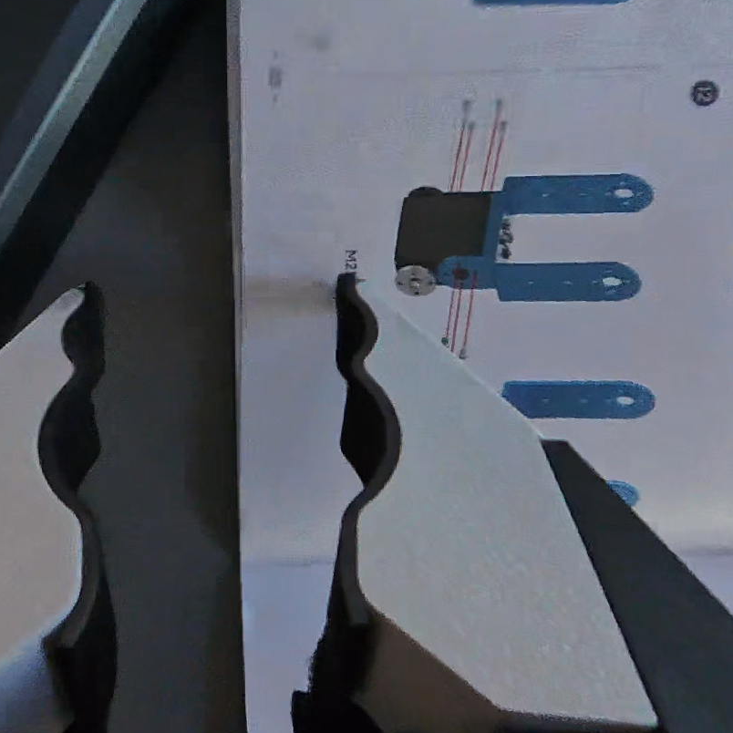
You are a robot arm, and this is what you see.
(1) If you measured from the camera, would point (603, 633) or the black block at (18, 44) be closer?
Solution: point (603, 633)
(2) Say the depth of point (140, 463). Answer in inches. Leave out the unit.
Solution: 6.1
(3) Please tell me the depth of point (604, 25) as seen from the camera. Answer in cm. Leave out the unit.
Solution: 16.9
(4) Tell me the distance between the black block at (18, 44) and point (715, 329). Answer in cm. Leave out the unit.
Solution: 14.9
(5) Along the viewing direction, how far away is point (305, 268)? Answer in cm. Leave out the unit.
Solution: 15.6
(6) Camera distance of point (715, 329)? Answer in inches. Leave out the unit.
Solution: 6.7
